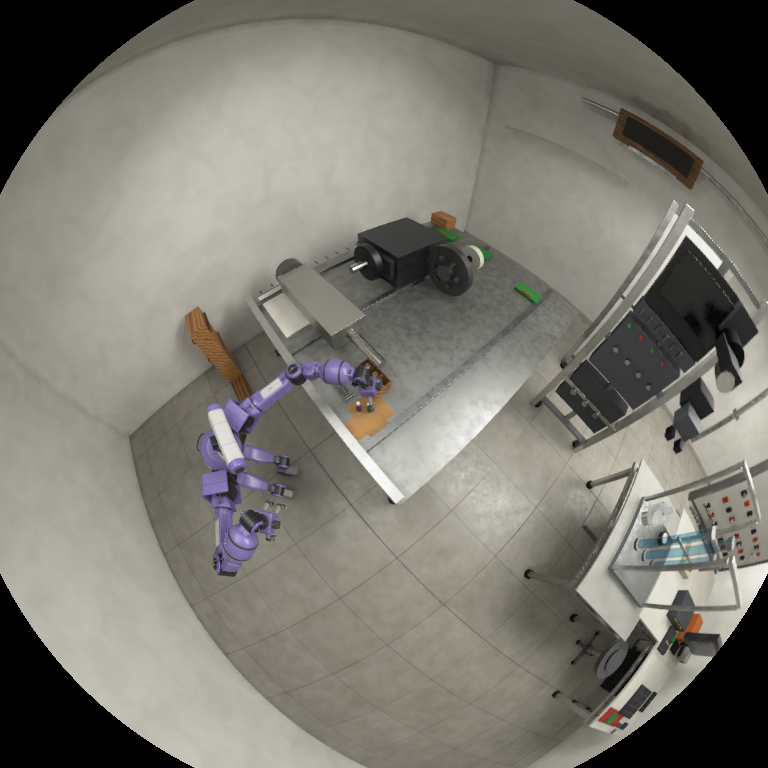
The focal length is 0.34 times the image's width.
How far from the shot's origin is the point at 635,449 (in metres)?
2.097

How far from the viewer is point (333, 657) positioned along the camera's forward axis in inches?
49.50

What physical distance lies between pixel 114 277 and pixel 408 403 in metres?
2.597

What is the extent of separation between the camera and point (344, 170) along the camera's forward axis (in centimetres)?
195.4

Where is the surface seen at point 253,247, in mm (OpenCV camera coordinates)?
(-1251, -1309, 2017)

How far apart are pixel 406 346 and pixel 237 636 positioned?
3.007 m

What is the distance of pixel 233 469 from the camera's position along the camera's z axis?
2.784 ft

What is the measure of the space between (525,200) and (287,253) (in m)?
3.382

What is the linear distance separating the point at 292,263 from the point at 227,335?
4.227ft

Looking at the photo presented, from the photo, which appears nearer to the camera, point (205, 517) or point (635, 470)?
point (635, 470)

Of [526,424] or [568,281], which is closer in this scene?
[526,424]

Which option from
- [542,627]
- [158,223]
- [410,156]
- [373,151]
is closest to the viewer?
[158,223]

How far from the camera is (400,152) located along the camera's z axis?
82.42 inches

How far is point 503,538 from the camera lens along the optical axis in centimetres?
179.8

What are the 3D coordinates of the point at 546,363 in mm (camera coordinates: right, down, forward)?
(1957, -247, 2680)

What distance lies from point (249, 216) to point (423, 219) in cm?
246.4

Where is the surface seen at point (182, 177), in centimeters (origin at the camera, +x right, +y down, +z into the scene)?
(-152.6, -156.4, 106.4)

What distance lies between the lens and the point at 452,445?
1.442m

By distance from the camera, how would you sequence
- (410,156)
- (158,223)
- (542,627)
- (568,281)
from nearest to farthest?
(158,223) → (542,627) → (410,156) → (568,281)

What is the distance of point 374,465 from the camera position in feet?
4.356

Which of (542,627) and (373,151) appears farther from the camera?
(373,151)

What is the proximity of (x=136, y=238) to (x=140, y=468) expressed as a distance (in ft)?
8.110

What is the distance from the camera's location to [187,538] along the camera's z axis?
167.8 cm
